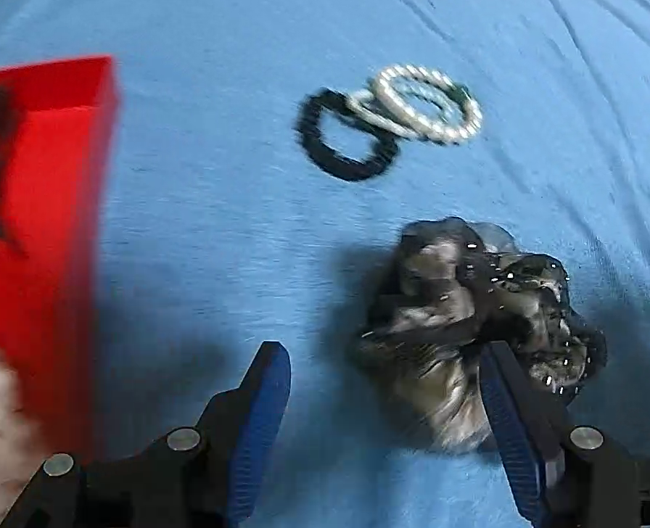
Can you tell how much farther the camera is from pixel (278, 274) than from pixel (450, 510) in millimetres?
The gap is 43 mm.
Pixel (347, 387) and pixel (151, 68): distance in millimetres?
About 214 mm apart.
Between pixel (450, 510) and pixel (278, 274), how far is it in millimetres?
It's about 121 mm.
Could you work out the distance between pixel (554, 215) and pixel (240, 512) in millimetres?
Somewhere around 226 mm.
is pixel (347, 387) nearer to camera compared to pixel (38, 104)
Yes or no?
Yes.
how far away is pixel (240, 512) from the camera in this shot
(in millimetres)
Close to 75 mm.
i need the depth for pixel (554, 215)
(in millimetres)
The camera is 230 mm from pixel (554, 215).
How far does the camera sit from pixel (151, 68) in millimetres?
Around 241 mm.
